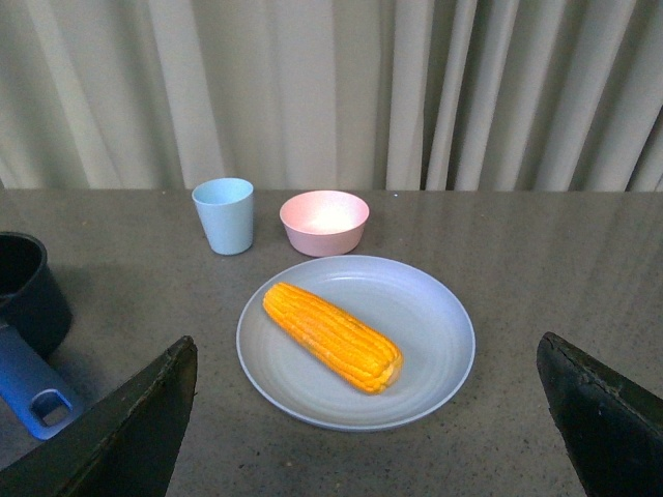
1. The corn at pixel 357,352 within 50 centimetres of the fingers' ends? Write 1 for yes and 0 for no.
1
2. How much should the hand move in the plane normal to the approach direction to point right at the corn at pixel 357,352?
1.4 centimetres right; 18.0 centimetres down
